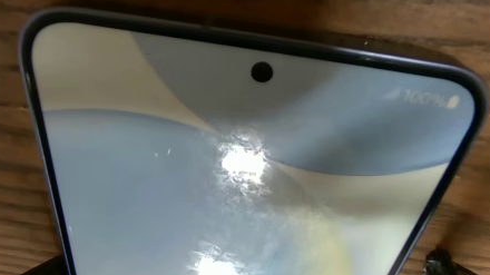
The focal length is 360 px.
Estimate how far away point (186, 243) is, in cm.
8.6
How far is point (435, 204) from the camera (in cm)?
7.9
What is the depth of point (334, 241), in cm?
8.5
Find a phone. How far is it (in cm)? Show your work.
Pixel: (253, 153)
Edge pixels: (45, 171), (425, 224)
Apparent size = sqrt((425 - 45)^2 + (224 - 171)^2) = 384 px
True size ≈ 8.4 cm
Depth = focal length * true size / apparent size = 360 * 8.4 / 384 = 7.9 cm
